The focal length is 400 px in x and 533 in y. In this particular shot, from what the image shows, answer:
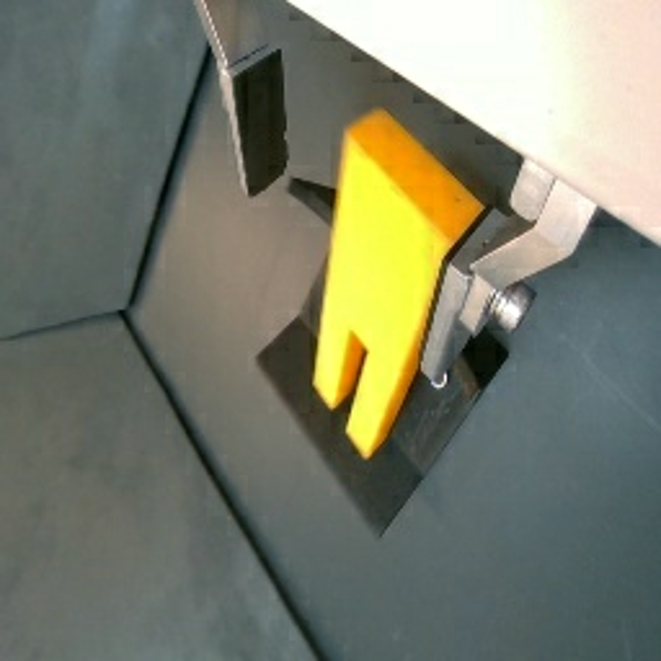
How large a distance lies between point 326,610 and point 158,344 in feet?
0.788

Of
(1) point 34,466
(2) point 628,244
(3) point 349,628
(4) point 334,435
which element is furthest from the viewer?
(1) point 34,466

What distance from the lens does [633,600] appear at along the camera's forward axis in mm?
203

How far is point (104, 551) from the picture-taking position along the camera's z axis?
13.28 inches

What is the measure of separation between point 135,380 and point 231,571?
0.168 meters

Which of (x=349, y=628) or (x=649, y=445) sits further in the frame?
(x=349, y=628)

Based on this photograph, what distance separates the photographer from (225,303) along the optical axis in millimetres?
342

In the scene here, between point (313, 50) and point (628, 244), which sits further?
point (313, 50)

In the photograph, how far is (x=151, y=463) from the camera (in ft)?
1.192

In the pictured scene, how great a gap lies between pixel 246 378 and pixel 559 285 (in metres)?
0.231

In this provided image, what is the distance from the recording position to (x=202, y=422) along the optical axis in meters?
0.371

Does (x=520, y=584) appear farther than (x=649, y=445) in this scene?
Yes

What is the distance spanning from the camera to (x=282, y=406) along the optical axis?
1.043 feet

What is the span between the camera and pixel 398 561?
0.898 ft

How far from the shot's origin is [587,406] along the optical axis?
207mm

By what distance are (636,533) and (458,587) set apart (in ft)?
0.327

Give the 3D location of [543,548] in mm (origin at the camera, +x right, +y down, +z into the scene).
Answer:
(124, 92, 224)

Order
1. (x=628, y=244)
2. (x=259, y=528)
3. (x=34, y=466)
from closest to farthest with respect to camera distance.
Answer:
1. (x=628, y=244)
2. (x=259, y=528)
3. (x=34, y=466)

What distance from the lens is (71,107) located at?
13.00 inches

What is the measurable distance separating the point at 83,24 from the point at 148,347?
0.214 meters

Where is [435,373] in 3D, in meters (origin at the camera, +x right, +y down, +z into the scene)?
(0.038, 0.011, 0.138)

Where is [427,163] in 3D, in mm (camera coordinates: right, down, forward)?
(37, -45, 143)

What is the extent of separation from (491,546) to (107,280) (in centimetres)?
37.5
